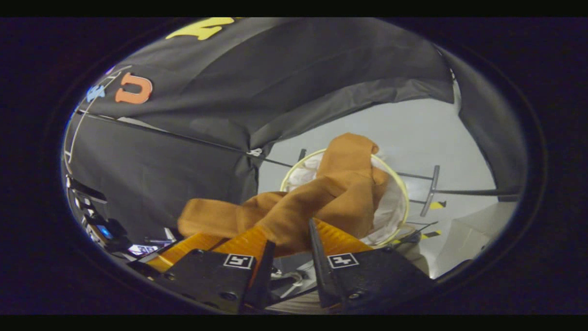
**Which sits in front relative to the camera, pixel (244, 281) or pixel (248, 237)?
A) pixel (244, 281)
B) pixel (248, 237)**
A

**Could you work out the distance between pixel (226, 284) and pixel (343, 289)?
A) 0.05 m
B) 0.08 m
C) 0.04 m
D) 0.02 m**
A

**What's the range from the camera to pixel (190, 254)?
A) 0.10 m
B) 0.04 m
C) 0.16 m
D) 0.07 m**
D

**What's the z-distance of pixel (377, 259) from the camera?
A) 0.04 m
B) 0.07 m**
B

**What's the camera depth reading for pixel (343, 289)?
A) 0.23 m
B) 0.05 m
C) 0.10 m
D) 0.02 m**
B

**Depth to pixel (235, 267), please.
A) 0.11 m
B) 0.06 m**
B

**In the actual world, pixel (248, 237) is how far from pixel (235, 267)?
A) 0.04 m
B) 0.08 m**
A

